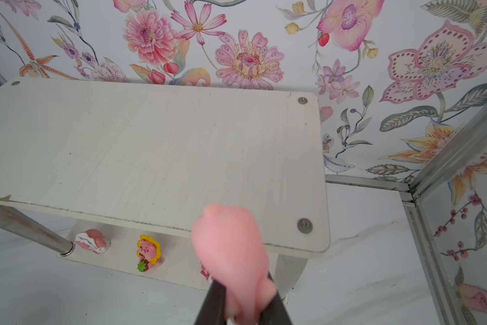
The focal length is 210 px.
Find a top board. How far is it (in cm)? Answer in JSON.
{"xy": [120, 154], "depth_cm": 23.6}
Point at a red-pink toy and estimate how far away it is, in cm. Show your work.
Position in the image: (226, 248)
Opposite edges: (210, 274), (266, 253)
Span in pixels = sqrt((266 - 210)^2 + (274 - 253)^2) = 60 px
True span: about 2.5 cm
Distance = focal length * true span / span in pixels = 210 * 2.5 / 60 = 8.8 cm
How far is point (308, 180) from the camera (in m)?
0.200
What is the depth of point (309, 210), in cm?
18.2
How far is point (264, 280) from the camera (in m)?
0.086
